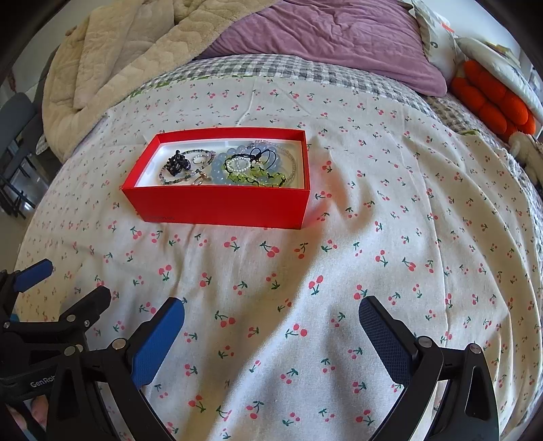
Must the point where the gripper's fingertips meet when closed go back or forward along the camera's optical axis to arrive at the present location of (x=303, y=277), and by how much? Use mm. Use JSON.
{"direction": "forward", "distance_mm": 33}

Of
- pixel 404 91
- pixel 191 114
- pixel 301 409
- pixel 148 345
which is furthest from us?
pixel 404 91

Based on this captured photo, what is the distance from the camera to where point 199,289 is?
177 millimetres

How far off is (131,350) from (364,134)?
0.341 meters

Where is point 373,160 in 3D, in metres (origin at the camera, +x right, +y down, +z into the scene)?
(0.135, -0.105, 0.244)

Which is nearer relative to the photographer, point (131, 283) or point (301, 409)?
point (301, 409)

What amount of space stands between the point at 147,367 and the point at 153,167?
208 millimetres

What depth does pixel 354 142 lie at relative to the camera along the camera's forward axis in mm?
258

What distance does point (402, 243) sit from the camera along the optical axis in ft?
0.624

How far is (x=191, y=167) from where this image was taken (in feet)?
0.658

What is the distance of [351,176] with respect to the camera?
0.741ft

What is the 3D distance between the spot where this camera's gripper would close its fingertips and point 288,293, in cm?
3.6

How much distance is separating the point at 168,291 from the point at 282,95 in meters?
0.352

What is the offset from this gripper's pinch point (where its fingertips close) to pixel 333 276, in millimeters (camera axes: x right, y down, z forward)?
(50, -5, 41)

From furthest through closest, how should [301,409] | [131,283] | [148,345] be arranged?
[131,283]
[301,409]
[148,345]

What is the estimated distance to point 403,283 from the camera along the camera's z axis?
0.560 feet

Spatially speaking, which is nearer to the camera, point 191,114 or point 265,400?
point 265,400

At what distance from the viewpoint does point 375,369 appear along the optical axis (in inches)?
5.25

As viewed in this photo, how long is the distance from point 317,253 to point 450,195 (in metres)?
0.246

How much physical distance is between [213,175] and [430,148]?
0.325m

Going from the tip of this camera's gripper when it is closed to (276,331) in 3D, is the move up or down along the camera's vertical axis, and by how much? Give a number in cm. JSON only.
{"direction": "down", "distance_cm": 3.2}

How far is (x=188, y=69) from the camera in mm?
352

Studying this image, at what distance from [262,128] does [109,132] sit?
1.374ft

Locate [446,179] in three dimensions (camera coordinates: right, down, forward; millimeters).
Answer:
(263, -90, 226)

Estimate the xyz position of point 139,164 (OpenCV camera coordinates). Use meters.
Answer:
(-0.144, -0.081, 0.182)

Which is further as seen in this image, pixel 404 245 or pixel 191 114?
pixel 191 114

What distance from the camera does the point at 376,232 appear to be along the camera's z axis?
0.607ft
